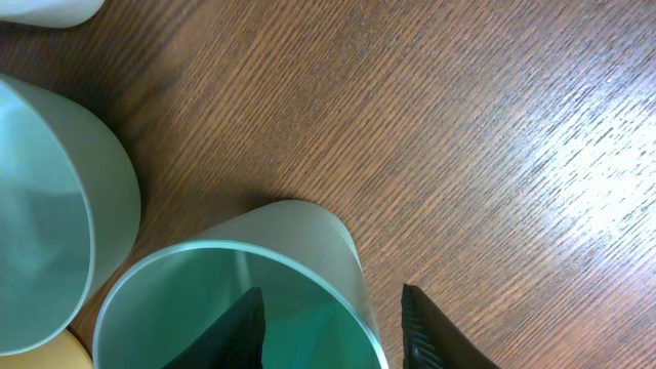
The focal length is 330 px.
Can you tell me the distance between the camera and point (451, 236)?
154mm

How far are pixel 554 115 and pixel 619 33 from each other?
0.125ft

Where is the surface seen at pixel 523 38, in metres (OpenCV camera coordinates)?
(0.082, -0.060, 0.136)

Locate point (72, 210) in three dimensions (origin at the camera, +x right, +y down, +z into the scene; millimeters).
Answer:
(-132, 14, 173)

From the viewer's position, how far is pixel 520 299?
0.156 meters

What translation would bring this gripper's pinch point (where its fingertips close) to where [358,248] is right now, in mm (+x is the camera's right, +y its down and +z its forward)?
(16, -4, 64)

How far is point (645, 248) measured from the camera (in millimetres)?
146

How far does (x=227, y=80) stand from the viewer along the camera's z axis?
0.496 feet

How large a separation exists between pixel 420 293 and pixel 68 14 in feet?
0.567

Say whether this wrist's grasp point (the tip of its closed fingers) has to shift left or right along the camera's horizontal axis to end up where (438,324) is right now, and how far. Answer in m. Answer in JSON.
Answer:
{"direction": "right", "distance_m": 0.024}

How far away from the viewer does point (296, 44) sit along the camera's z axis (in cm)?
14.5

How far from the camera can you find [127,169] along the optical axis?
0.152m

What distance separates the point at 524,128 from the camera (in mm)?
142

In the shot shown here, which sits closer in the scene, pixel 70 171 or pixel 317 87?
pixel 317 87

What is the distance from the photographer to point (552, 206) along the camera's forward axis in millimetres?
147

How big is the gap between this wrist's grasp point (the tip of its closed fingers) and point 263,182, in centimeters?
7.8

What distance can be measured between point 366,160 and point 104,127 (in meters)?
0.120

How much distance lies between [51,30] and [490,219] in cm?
22.2

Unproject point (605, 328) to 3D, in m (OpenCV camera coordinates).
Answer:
(0.132, 0.068, 0.155)

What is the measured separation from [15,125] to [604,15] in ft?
0.888

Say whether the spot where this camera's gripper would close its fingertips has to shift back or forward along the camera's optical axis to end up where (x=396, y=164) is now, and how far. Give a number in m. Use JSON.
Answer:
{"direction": "forward", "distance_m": 0.056}

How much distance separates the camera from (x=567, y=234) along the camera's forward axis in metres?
0.149

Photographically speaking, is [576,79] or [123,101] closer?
[576,79]

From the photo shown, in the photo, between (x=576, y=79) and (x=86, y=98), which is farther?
(x=86, y=98)

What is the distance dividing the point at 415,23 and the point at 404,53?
0.013 m
